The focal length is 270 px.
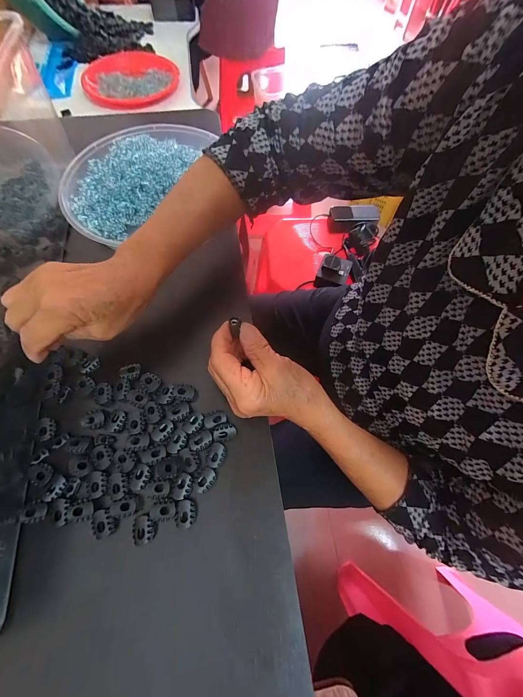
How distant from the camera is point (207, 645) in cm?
24.4

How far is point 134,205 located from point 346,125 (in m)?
0.284

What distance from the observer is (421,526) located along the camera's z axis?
256 millimetres

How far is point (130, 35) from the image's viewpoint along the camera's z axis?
0.792 metres

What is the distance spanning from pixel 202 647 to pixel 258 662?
1.98 inches

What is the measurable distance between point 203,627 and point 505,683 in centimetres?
47.3

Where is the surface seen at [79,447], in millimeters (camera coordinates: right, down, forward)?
(-167, 91, 252)

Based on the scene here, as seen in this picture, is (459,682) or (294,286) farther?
(294,286)

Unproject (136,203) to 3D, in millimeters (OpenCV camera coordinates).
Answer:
(-168, -197, 362)

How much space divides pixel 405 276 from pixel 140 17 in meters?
1.257

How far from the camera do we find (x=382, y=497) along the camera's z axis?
0.265 meters

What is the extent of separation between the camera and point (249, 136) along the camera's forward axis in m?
0.248

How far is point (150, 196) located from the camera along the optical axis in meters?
0.360

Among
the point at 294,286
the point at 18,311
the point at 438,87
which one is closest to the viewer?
the point at 438,87

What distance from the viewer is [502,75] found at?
137mm

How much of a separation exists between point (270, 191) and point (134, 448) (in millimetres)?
292

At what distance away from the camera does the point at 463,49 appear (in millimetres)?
146

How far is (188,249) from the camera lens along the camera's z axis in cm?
26.2

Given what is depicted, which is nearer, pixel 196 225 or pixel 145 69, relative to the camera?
pixel 196 225

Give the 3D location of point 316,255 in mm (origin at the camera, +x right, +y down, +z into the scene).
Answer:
(148, -250, 702)

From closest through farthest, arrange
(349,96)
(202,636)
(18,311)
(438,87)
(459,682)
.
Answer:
(438,87)
(349,96)
(18,311)
(202,636)
(459,682)

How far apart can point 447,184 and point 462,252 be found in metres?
0.051

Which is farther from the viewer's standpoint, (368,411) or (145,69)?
(145,69)
